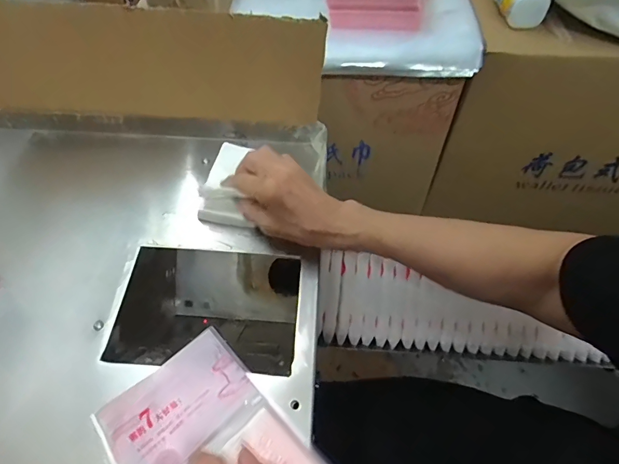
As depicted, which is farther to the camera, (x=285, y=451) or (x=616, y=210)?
(x=616, y=210)

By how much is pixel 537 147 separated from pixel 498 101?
0.110 meters

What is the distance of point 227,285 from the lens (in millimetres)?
551

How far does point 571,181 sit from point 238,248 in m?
0.576

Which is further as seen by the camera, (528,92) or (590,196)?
(590,196)

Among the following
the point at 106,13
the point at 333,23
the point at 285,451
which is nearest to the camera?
the point at 285,451

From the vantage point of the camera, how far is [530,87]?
1.862 ft

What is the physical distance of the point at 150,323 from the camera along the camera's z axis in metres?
0.499

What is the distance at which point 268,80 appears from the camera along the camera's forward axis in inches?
18.06

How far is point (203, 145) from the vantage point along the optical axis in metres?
0.509

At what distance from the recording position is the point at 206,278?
0.550 m

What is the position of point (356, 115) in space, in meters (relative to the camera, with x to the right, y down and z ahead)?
(0.070, -0.179, 0.621)

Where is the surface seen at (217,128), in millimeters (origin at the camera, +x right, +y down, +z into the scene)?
(-120, -134, 512)

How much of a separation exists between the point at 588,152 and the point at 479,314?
1.169ft

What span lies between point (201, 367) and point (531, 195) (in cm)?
63.0

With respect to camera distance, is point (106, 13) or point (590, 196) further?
point (590, 196)

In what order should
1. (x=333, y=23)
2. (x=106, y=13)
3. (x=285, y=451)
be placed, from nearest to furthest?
1. (x=285, y=451)
2. (x=106, y=13)
3. (x=333, y=23)

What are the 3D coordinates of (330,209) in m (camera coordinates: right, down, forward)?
(0.019, -0.022, 0.392)

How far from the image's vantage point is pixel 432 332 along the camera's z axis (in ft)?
1.566

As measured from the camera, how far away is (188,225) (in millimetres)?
439

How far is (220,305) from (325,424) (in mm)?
207

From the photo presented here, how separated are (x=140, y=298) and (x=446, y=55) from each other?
0.506 metres

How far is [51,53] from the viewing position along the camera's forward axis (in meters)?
0.442
